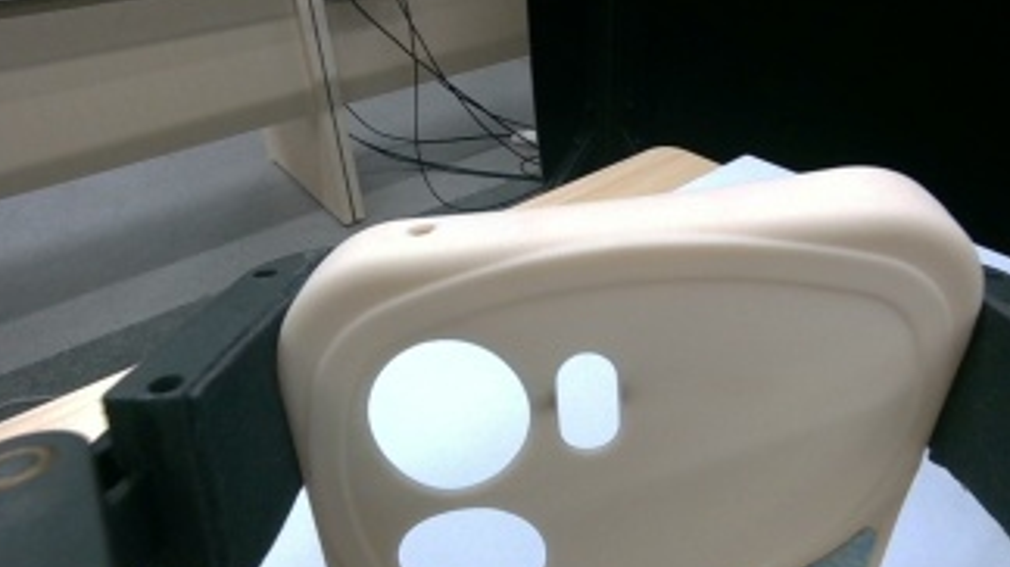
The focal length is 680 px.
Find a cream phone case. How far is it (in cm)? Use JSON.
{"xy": [646, 353], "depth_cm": 7.7}
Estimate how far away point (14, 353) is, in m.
1.431
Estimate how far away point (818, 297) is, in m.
0.076
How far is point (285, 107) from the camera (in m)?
1.602
